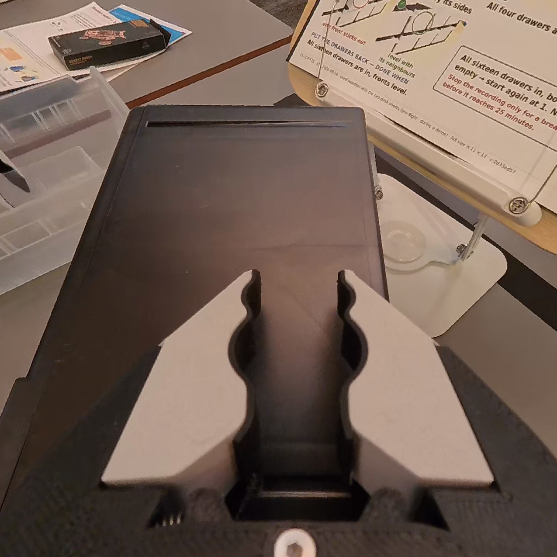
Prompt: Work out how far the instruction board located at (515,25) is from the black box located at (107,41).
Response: 68.3 cm.

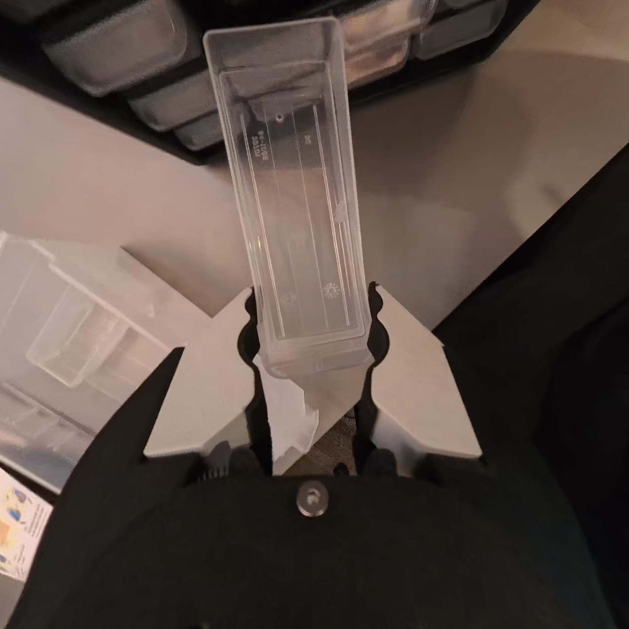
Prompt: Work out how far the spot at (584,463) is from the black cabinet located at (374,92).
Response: 38.5 cm.

